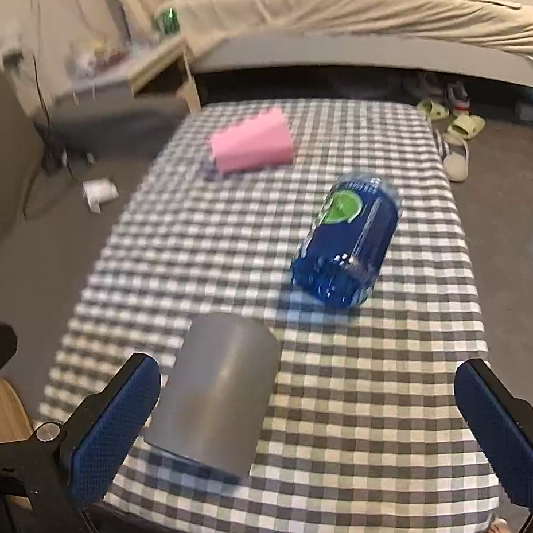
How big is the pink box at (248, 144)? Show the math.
Real span ≈ 9.3 cm
Edges: (213, 155), (289, 132)
Apparent span = √((289 − 213)² + (155 − 132)²) = 79 px
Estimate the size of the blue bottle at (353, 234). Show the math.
Real span ≈ 11.9 cm
Edges: (319, 300), (383, 179)
Apparent span = √((383 − 319)² + (300 − 179)²) = 137 px
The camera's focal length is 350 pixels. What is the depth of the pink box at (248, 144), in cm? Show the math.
Distance from the camera = focal length × real span / apparent span = 350 × 9.3 / 79 = 41.2 cm
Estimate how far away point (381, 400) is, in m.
0.244
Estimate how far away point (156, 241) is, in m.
0.363
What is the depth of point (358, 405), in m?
0.244
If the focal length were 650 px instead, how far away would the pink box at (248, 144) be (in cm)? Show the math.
Distance from the camera = focal length × real span / apparent span = 650 × 9.3 / 79 = 76.5 cm
